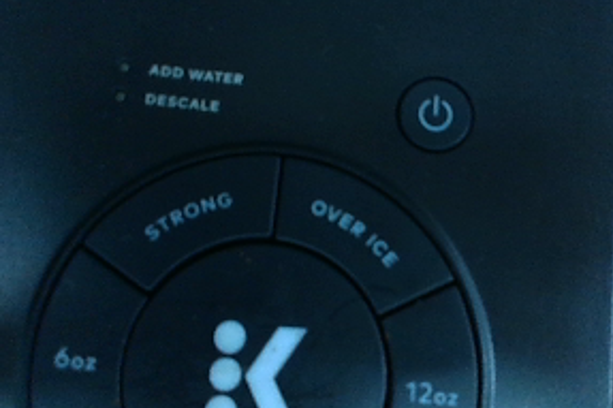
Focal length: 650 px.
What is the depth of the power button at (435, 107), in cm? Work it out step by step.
True size ~ 1.2 cm
Edges: (435, 80), (435, 150)
Apparent size = 150 - 80 = 70 px
Distance = focal length * true size / apparent size = 650 * 1.2 / 70 = 11.1 cm
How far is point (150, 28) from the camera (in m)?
0.11
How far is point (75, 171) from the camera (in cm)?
10.2
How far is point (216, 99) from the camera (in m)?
0.10
